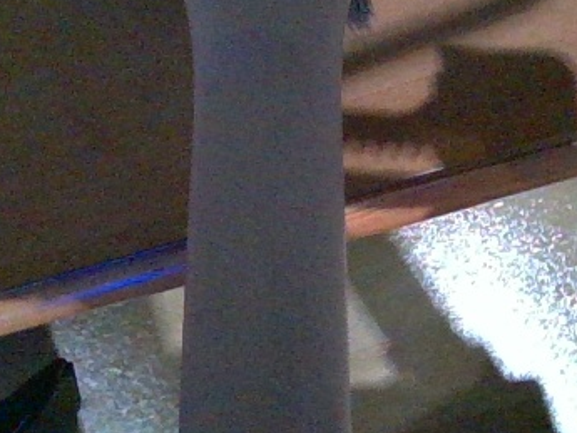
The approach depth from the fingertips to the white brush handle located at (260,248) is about 1.0 cm.
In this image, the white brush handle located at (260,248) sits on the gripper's left.
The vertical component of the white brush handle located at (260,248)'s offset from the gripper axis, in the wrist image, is 1.8 cm up.
